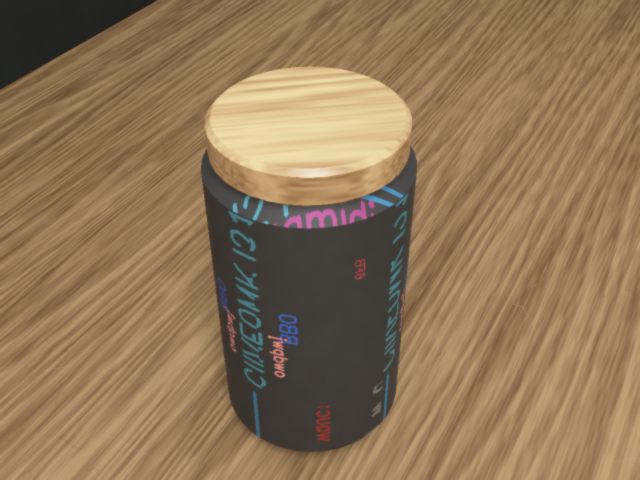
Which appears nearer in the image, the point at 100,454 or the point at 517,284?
the point at 100,454

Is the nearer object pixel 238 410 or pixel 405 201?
pixel 405 201

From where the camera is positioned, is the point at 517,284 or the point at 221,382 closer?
the point at 221,382

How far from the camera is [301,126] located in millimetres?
260

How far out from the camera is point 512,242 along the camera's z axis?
0.45 m

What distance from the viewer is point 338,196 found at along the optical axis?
24.7 centimetres

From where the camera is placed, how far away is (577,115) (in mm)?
553

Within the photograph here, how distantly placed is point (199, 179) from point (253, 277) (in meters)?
0.24

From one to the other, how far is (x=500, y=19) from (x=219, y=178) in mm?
491

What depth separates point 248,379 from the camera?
12.32 inches

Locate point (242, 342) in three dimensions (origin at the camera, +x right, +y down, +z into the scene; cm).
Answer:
(-3.0, 4.0, 30.0)

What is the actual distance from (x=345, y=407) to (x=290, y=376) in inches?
1.22

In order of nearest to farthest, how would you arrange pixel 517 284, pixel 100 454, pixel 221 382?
pixel 100 454, pixel 221 382, pixel 517 284

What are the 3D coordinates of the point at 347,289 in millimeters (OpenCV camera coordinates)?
(10, 17, 271)

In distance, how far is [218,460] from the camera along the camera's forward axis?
0.33 m

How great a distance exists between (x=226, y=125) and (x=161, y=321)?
0.17 meters

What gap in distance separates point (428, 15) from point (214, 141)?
1.580ft

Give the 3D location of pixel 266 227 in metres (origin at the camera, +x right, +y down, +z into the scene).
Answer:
(-0.018, -0.004, 0.253)

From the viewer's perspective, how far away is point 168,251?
1.443ft

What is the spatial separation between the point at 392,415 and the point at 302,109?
0.511 ft

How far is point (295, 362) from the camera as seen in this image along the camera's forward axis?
293 millimetres

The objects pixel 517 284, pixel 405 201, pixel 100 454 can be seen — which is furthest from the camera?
pixel 517 284

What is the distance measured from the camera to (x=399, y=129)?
0.848 ft
